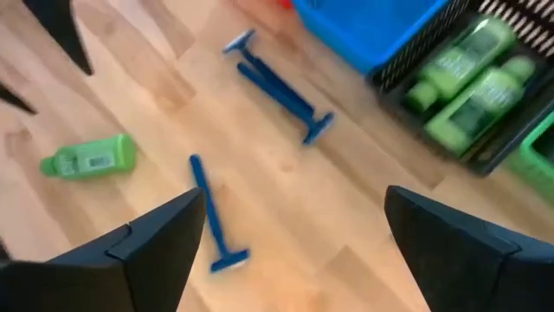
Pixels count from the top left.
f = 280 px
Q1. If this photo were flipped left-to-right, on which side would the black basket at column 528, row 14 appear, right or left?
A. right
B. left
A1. B. left

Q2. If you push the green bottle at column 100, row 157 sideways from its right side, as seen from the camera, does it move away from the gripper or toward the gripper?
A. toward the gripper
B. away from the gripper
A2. B. away from the gripper

